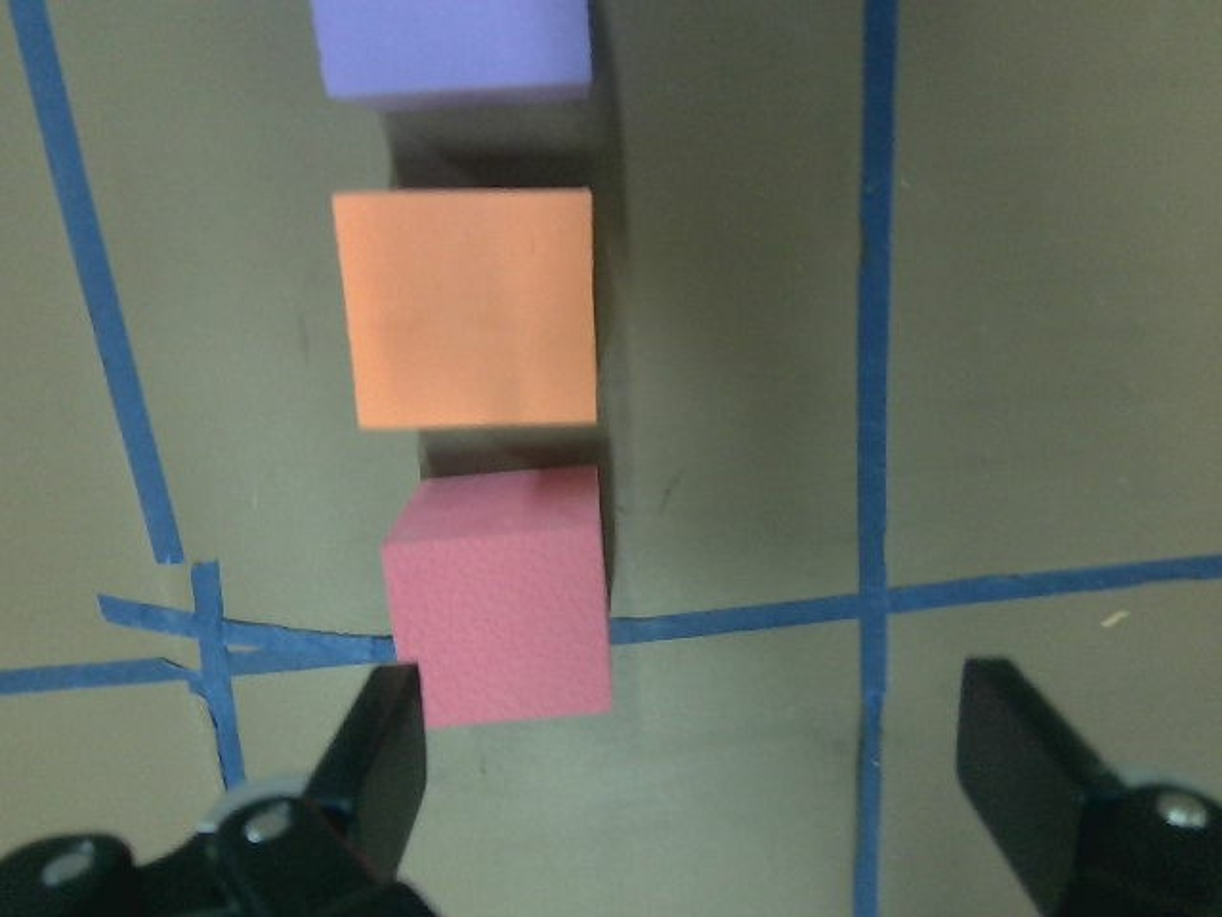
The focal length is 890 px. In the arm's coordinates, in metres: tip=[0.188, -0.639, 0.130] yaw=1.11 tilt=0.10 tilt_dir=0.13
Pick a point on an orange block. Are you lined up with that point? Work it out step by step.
Orange block: at (468, 285)
Going straight down, the gripper lands at: (647, 451)
Offset right in the picture ≈ -0.046 m
Offset up in the picture ≈ 0.062 m
Picture right, in the arm's axes = (cos(yaw), sin(yaw)) = (cos(1.11), sin(1.11)) = (0.445, 0.896)
Picture up, in the arm's axes = (-sin(yaw), cos(yaw)) = (-0.896, 0.445)
Move = offset right × picture right + offset up × picture up = -0.046 × (0.445, 0.896) + 0.062 × (-0.896, 0.445) = (-0.076, -0.014) m
New position = tip + move = (0.188, -0.639) + (-0.076, -0.014) = (0.112, -0.653) m
Distance to move = √((-0.076)² + (-0.014)²) = 0.077 m
Lined up (within 0.02 m)? 0.077 ≥ 0.02, so no
